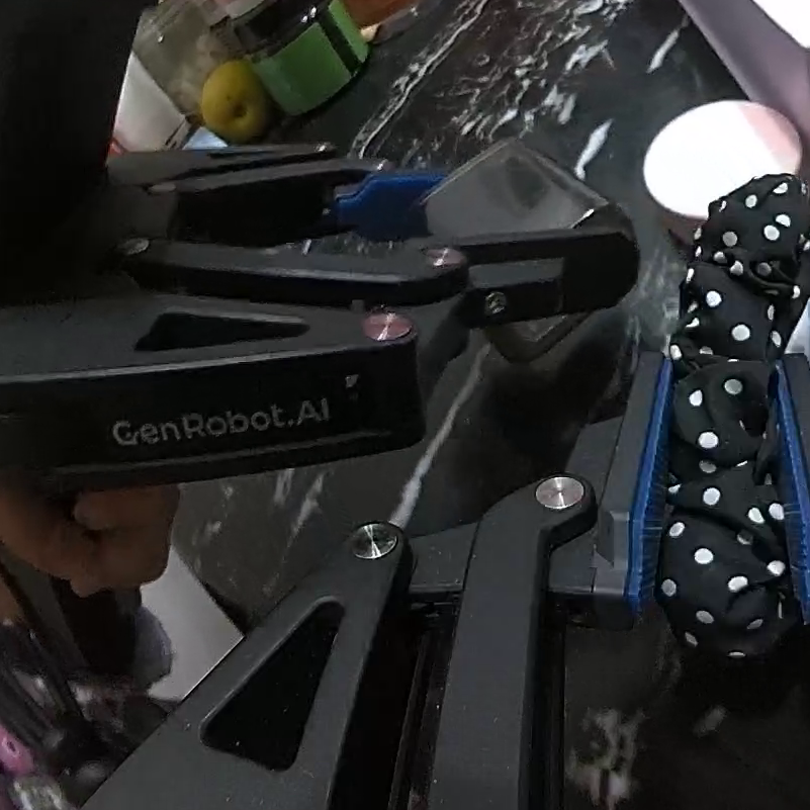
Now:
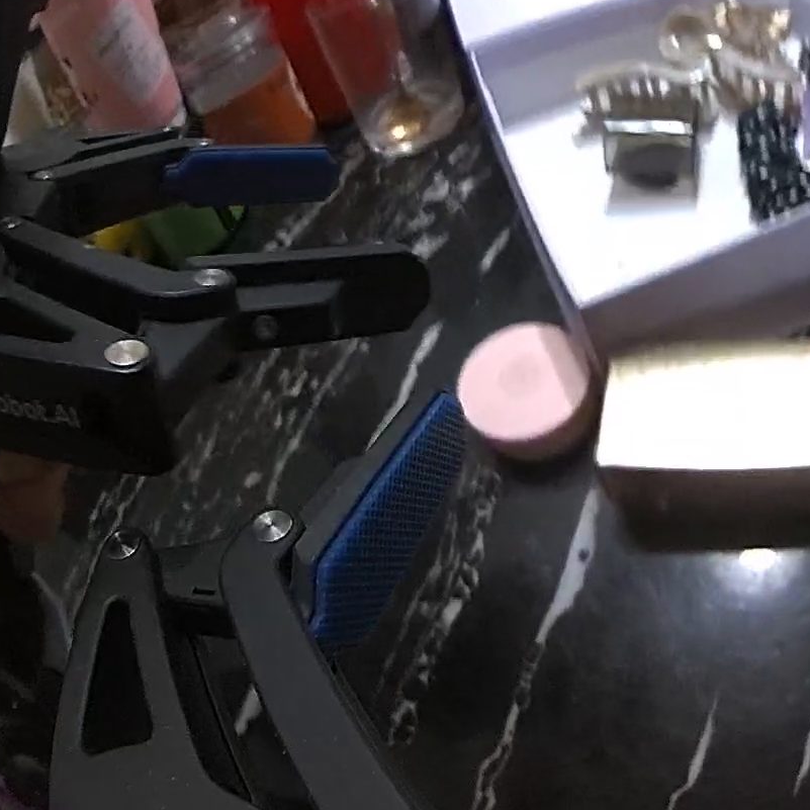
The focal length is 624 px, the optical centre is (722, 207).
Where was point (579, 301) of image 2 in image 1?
[801, 48]
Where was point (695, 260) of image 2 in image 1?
out of view
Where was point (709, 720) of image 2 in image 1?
out of view
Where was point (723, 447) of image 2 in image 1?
out of view
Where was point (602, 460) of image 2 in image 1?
out of view
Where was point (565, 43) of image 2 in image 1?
out of view
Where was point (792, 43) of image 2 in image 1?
out of view
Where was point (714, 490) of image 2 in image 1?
out of view
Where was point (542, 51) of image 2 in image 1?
out of view
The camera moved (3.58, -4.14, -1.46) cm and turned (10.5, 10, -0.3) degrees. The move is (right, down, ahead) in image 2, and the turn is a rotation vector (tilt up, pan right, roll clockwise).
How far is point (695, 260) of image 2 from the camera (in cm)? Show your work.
Same point in image 1: out of view, so can't triangulate
Depth ≈ 19.3 cm
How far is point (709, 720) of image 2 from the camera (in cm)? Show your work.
Same point in image 1: out of view, so can't triangulate
Depth ≈ 13.2 cm
